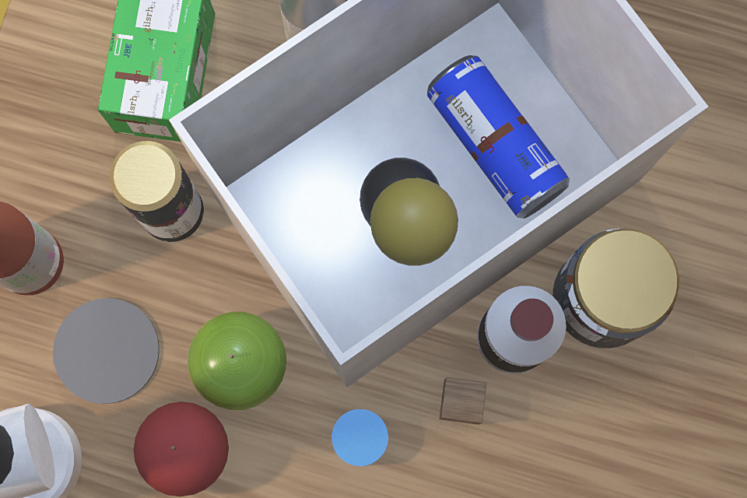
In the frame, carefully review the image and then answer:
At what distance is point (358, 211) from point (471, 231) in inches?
3.78

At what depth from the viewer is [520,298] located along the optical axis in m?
0.94

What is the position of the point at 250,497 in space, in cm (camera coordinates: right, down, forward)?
(-9.9, 20.0, 102.0)

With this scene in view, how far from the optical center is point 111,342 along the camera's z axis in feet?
3.40

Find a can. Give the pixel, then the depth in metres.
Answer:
(156, 191), 0.927 metres

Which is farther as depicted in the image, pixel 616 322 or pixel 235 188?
pixel 235 188

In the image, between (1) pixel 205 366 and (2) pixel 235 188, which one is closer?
(1) pixel 205 366

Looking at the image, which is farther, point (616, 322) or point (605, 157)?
point (605, 157)

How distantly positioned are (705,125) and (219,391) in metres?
0.46

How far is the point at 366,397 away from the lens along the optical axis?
3.394ft

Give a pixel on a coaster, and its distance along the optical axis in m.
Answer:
[106,351], 1.036 m

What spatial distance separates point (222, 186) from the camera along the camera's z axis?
0.84 metres

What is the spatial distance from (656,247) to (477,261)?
188 mm

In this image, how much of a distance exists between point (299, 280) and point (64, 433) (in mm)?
223

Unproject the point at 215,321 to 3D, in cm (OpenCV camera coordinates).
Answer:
(-12.3, 5.7, 98.9)

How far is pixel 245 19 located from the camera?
1.09 m

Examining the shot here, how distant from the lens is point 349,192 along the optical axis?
106.1cm

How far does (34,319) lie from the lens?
104.5cm

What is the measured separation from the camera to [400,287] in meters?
1.05
